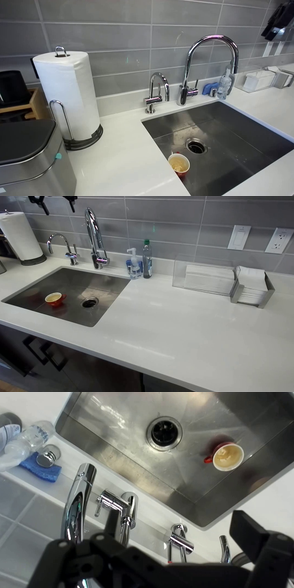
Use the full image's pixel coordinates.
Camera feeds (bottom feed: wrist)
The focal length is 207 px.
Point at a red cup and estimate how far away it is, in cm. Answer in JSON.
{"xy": [226, 458], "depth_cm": 69.0}
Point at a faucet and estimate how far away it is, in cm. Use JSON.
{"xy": [76, 507], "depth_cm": 26.7}
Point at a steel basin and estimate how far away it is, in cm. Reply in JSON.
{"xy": [201, 417], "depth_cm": 64.5}
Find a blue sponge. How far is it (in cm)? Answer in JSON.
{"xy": [40, 469], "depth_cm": 50.6}
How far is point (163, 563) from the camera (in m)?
0.610
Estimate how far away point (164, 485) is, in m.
0.778
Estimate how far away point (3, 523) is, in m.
0.403
